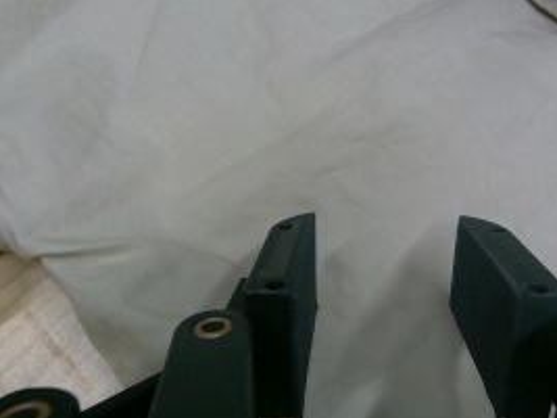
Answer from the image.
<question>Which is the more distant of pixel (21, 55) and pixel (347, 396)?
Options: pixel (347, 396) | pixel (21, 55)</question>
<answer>pixel (21, 55)</answer>
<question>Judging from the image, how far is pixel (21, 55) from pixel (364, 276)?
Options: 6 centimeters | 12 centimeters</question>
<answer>12 centimeters</answer>
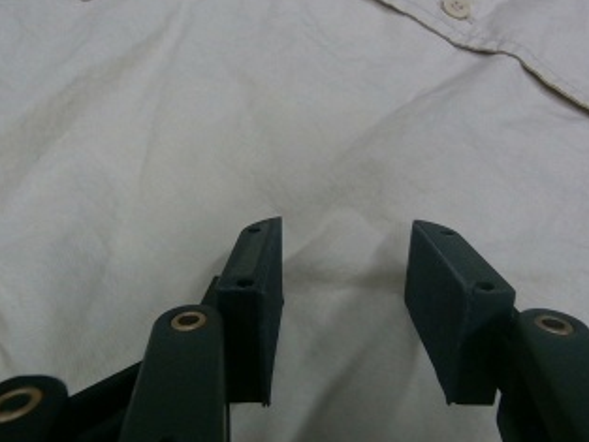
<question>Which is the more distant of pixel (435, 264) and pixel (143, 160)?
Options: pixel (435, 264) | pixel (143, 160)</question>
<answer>pixel (143, 160)</answer>
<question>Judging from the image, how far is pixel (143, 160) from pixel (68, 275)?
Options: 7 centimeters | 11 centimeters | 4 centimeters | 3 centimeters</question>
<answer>4 centimeters</answer>
